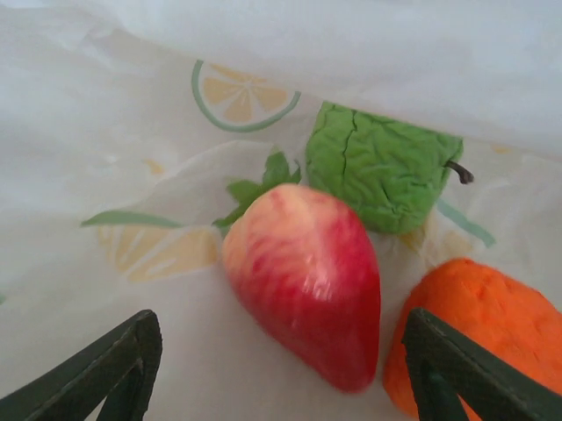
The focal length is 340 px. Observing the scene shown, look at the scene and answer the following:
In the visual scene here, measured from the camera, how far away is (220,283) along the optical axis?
153mm

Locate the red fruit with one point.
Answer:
(307,281)

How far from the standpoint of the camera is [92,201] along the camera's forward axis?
167 mm

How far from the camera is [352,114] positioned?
12.8cm

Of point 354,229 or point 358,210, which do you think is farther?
point 358,210

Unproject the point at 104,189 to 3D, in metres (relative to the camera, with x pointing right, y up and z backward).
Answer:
(-0.087, 0.009, -0.171)

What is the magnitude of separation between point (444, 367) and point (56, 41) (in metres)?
0.28

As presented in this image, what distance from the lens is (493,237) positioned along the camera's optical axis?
17.8 centimetres

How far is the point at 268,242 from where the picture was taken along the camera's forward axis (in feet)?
0.37

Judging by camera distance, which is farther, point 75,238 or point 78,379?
point 75,238

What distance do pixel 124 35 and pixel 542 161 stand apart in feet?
0.93

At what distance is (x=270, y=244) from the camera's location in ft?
0.37

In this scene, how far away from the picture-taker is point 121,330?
0.256ft

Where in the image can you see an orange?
(479, 333)

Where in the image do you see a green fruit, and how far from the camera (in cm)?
(382, 175), 12.7 cm

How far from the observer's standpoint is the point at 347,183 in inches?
5.23

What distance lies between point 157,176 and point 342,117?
10.1cm

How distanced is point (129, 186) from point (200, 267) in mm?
58

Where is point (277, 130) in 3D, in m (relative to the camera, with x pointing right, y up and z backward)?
(0.000, 0.046, -0.201)

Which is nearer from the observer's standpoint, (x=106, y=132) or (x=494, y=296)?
(x=494, y=296)
